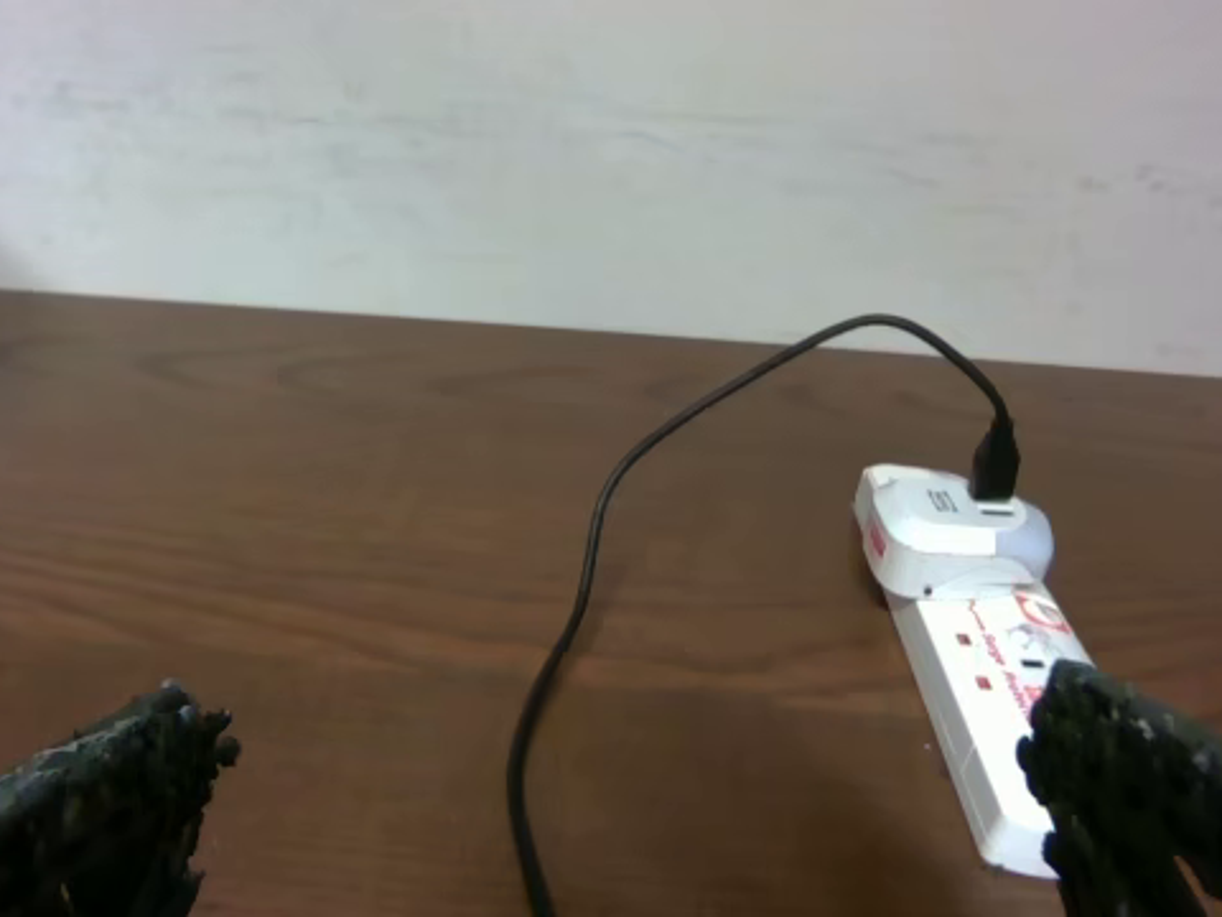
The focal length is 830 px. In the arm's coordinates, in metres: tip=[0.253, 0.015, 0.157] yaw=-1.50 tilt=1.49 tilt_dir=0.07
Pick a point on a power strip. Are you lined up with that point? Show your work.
Power strip: at (955, 551)
Going straight down, the gripper lands: below the picture
Offset right in the picture: about 0.142 m
Offset up in the picture: about 0.196 m
Picture right, in the arm's axes = (cos(yaw), sin(yaw)) = (cos(-1.50), sin(-1.50)) = (0.071, -0.997)
Picture up, in the arm's axes = (-sin(yaw), cos(yaw)) = (0.997, 0.071)
Move = offset right * picture right + offset up * picture up = 0.142 * (0.071, -0.997) + 0.196 * (0.997, 0.071) = (0.205, -0.128) m
Goal = tip + move = (0.253, 0.015) + (0.205, -0.128) = (0.458, -0.113) m
Distance to move = sqrt(0.205^2 + (-0.128)^2) = 0.242 m
Lined up (within 0.02 m)? 0.242 >= 0.02, so no
